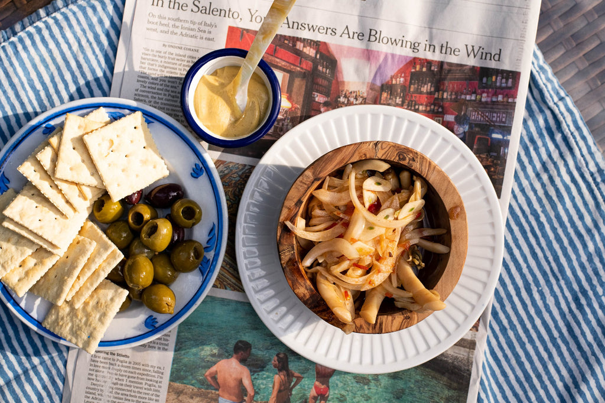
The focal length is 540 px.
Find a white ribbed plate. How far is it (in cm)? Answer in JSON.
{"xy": [272, 272], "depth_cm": 44.4}
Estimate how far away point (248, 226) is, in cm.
43.9
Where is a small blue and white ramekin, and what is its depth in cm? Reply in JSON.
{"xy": [210, 68], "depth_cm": 43.3}
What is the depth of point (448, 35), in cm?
47.8
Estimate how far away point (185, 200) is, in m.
0.428
